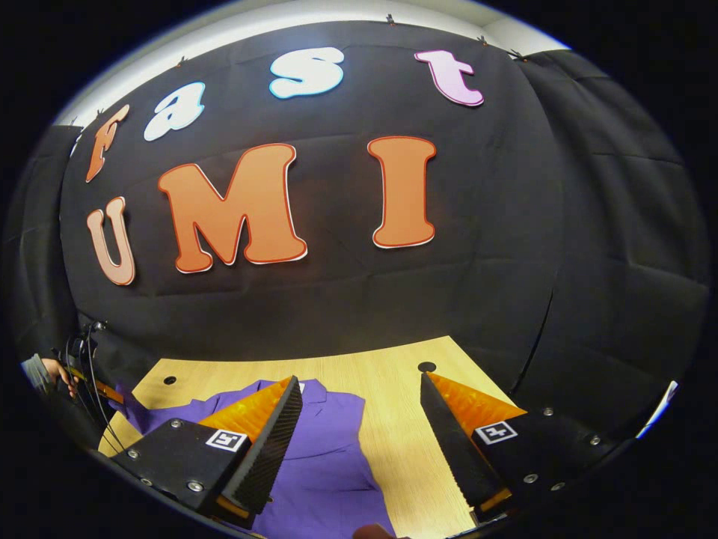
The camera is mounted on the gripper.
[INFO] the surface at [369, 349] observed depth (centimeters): 74.3
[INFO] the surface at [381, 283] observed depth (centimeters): 62.1
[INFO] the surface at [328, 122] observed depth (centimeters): 43.2
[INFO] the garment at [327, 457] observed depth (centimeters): 31.9
